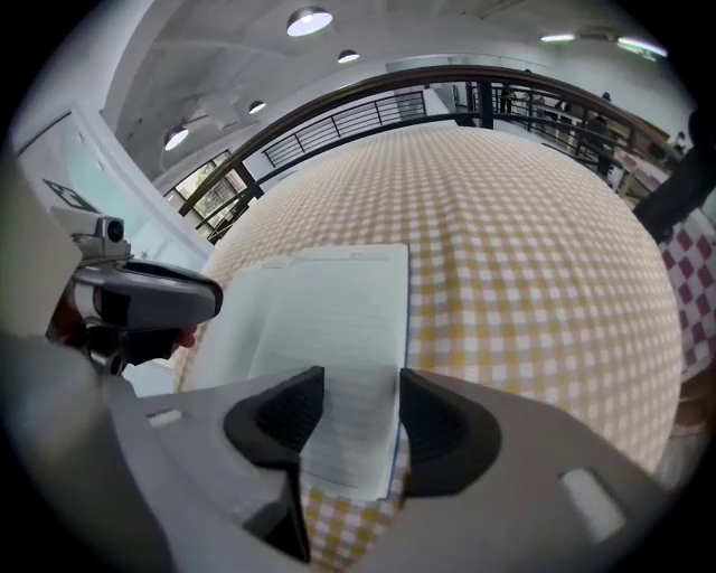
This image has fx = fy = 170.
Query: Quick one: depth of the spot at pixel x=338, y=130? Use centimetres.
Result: 510.2
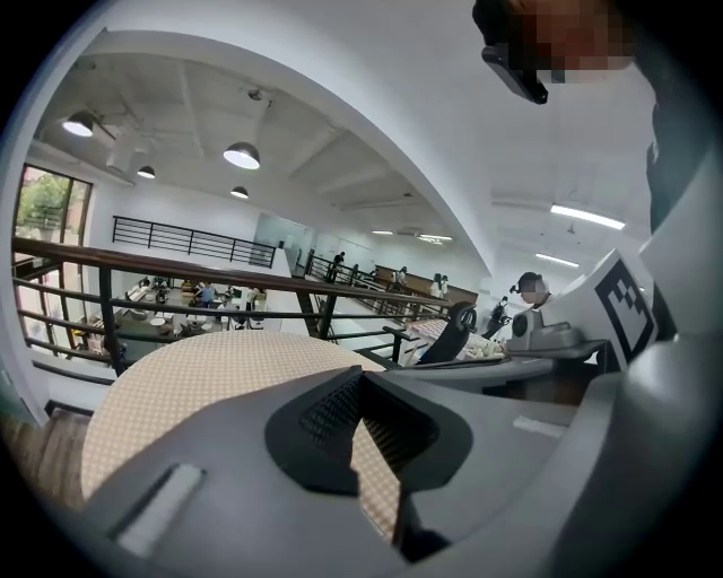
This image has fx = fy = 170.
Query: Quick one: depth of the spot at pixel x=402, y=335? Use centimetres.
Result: 145.2
